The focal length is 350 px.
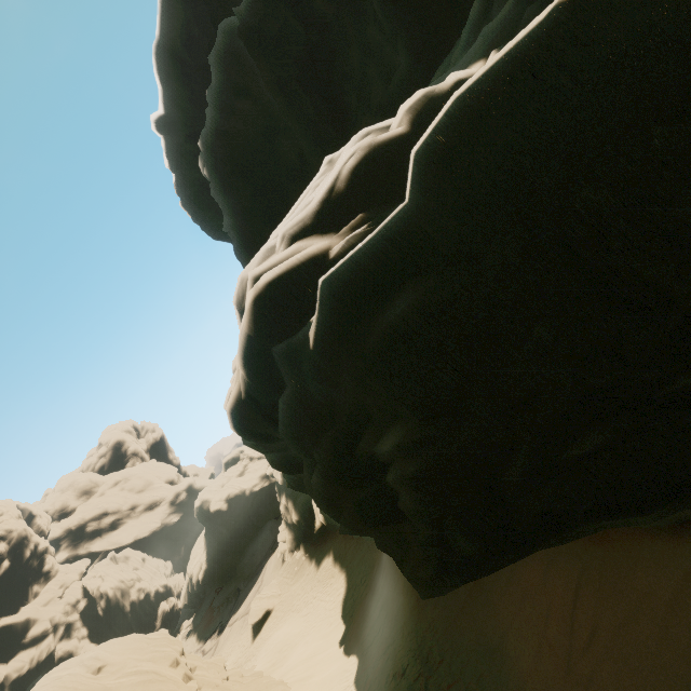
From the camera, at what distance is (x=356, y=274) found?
4.19 m

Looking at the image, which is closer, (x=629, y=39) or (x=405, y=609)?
(x=629, y=39)

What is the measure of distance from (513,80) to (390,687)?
16.3 meters

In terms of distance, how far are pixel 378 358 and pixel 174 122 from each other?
51.0 m

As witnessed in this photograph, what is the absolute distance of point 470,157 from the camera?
10.8 feet

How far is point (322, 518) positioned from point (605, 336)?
87.6 feet

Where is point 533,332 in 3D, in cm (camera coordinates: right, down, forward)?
(199, -14, 365)

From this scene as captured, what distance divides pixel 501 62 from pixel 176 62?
1794 inches

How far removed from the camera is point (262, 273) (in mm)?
5918

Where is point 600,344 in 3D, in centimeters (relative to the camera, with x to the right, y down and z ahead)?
(269, -1, 364)

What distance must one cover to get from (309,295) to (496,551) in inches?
184

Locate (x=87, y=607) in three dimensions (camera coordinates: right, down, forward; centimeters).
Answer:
(-3731, 3794, 5006)

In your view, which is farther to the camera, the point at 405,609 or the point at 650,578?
the point at 405,609

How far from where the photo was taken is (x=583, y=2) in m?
2.64

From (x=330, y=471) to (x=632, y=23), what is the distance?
5627 millimetres

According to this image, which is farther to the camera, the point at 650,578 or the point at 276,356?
the point at 650,578

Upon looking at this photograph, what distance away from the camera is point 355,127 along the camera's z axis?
757 inches

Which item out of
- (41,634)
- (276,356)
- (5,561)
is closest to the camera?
(276,356)

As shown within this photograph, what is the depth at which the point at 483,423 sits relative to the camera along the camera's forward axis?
3.86 meters

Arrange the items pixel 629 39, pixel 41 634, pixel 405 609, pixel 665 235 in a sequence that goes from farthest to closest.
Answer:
pixel 41 634
pixel 405 609
pixel 665 235
pixel 629 39

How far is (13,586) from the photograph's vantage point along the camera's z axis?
164 ft

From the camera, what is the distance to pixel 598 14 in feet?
8.78

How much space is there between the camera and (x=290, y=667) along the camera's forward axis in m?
18.3
